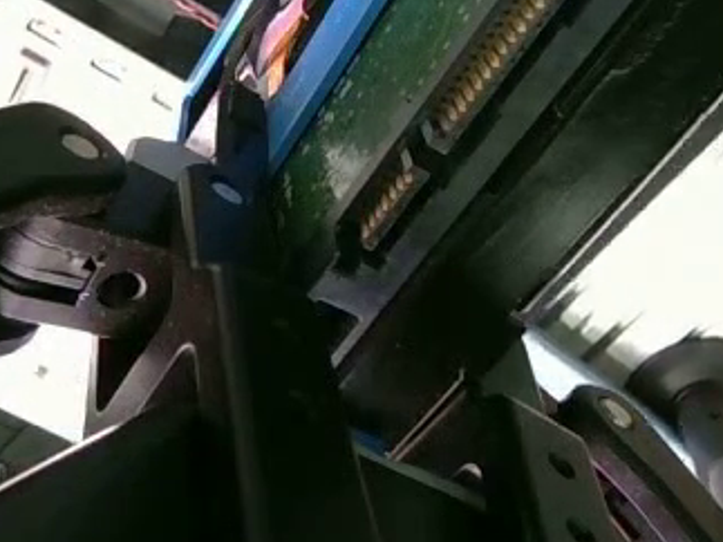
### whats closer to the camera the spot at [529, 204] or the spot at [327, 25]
the spot at [529, 204]

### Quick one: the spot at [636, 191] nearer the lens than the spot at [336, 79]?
yes

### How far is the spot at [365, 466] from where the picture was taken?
9.5 cm

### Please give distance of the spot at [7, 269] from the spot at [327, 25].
7.0 cm

